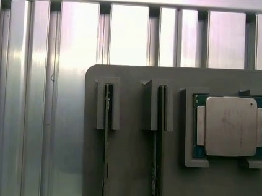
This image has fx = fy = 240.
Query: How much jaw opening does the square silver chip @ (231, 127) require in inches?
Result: 1.5 inches
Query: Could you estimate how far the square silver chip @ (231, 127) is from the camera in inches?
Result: 6.8 inches
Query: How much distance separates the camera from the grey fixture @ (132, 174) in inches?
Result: 7.2 inches
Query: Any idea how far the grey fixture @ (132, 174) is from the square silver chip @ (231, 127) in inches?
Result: 3.1 inches
